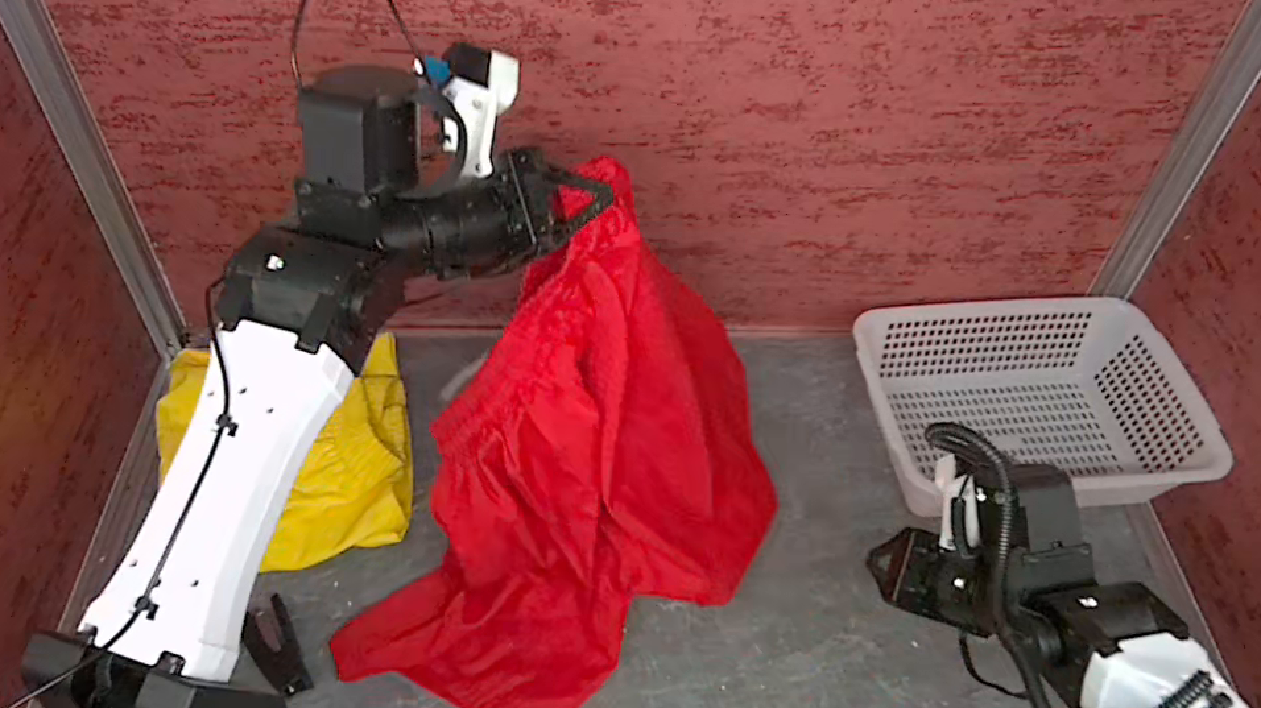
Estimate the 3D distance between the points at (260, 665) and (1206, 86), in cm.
113.3
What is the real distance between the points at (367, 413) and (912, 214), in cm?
67.8
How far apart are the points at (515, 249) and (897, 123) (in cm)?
60.7
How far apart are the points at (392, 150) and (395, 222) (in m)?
0.049
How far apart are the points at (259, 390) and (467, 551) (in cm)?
37.8
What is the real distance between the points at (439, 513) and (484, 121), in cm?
35.7
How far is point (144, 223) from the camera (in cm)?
114.1
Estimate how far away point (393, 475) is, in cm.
106.6
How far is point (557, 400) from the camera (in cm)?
77.1
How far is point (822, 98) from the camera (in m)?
1.001
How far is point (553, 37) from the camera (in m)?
0.956
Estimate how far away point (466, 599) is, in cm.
94.5
